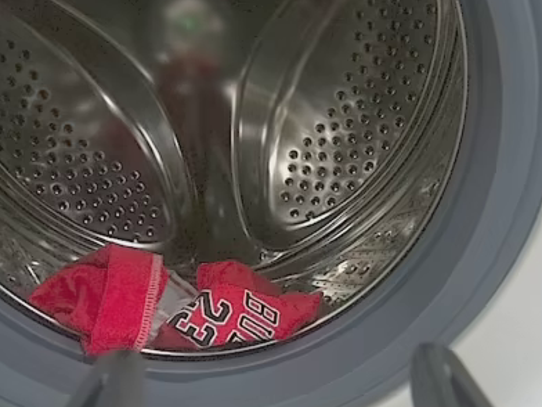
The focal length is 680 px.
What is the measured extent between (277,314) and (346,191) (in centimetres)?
26.3

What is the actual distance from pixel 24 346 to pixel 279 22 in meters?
0.378

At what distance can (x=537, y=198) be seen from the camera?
0.321m

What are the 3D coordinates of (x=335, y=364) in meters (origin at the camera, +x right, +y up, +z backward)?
(0.036, -0.091, -0.367)

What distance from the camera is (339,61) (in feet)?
2.068

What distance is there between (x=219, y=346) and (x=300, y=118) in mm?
305

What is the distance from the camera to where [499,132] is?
1.025 feet

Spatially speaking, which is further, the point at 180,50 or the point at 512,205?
the point at 180,50

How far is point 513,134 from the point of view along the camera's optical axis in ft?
1.018

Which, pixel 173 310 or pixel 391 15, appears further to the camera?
pixel 391 15

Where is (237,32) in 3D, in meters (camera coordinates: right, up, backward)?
(-0.030, 0.151, -0.635)

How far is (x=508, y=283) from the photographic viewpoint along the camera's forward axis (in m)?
0.344

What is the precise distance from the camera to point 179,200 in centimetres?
68.2

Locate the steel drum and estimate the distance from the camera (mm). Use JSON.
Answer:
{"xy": [54, 121], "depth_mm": 660}

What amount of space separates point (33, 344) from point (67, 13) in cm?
35.4

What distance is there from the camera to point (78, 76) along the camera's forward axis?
647 millimetres

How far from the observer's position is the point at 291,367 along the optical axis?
1.256ft
